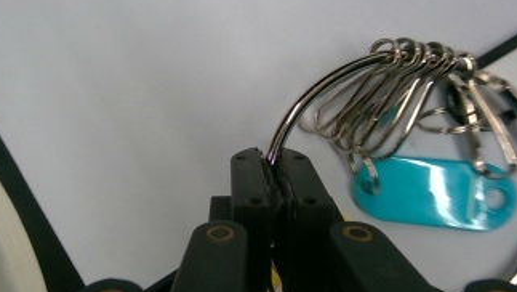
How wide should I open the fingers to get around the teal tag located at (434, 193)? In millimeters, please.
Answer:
22
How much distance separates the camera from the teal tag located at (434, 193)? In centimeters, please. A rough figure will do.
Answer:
11
